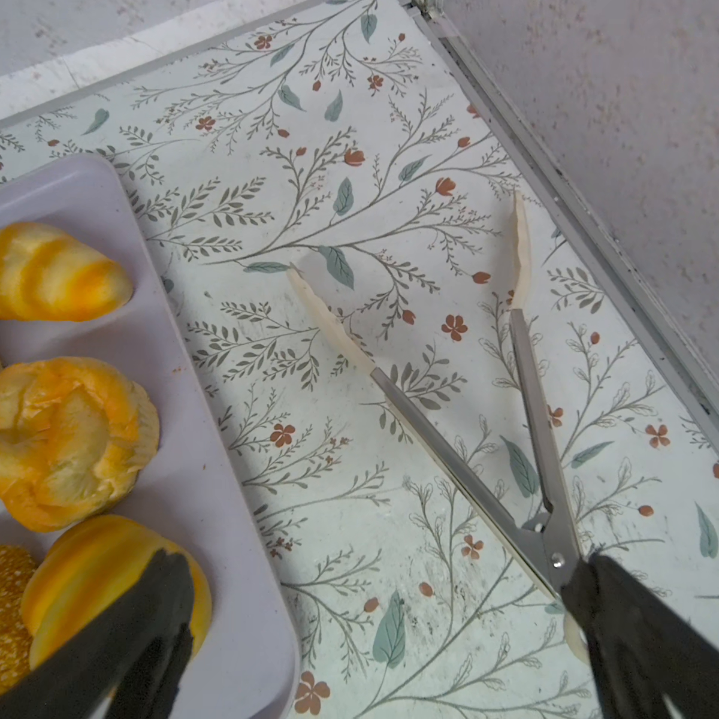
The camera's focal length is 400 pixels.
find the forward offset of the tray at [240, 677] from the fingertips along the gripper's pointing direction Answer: 5.4cm
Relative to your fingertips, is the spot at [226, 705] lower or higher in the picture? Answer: Lower
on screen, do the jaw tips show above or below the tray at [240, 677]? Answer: Above
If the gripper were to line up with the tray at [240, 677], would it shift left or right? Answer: Left
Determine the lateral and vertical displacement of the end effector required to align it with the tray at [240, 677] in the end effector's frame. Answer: Left by 7.6cm, down by 15.0cm
